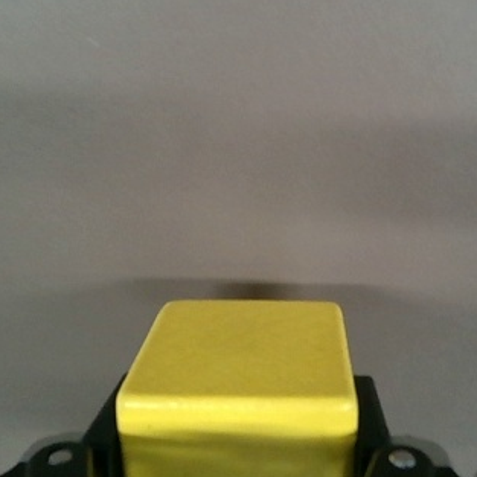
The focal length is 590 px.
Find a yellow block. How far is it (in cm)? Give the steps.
Pixel: (236, 401)
Edges: (119, 428), (355, 428)
Span in the image = 355 - 119 = 236 px
Real span: about 4.9 cm
Distance from the camera = focal length * real span / span in the image = 590 * 4.9 / 236 = 12.2 cm
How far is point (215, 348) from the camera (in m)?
0.143
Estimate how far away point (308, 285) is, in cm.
18.9
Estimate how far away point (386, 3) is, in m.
0.165
